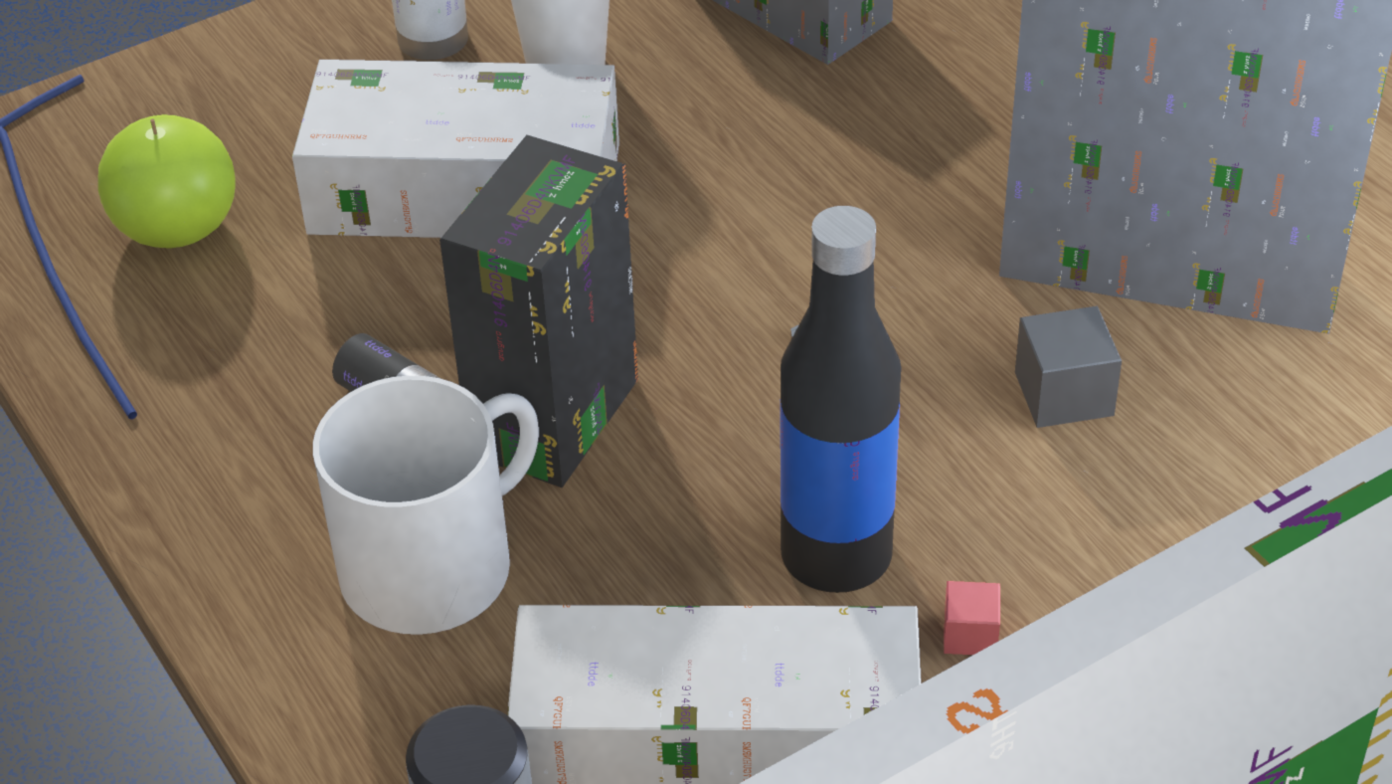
Q1. is the bottle at x=839, y=417 further away than 2 meters from cam
(Y/N)
A1. N.

Q2. Calculate the distance from the spot at pixel x=142, y=580 to the box at x=698, y=686.
A2. Around 0.33 meters.

Q3. is the camera less than 0.67 meters away from the block at x=1067, y=366
(Y/N)
A3. N.

Q4. 0.47 meters: is the box at x=698, y=686 farther than that from the camera? (Y/N)
A4. Y.

Q5. the depth at the mug at x=434, y=537?
A5. Around 1.23 meters.

Q6. Checking: how far is the spot at pixel x=170, y=163 from my camera right now?
A6. Around 1.45 meters.

Q7. What's the range from the camera to the spot at pixel x=1022, y=355?
A7. Around 1.38 meters.

Q8. How far does the camera sit from the spot at pixel x=1087, y=510?
A8. Around 1.33 meters.

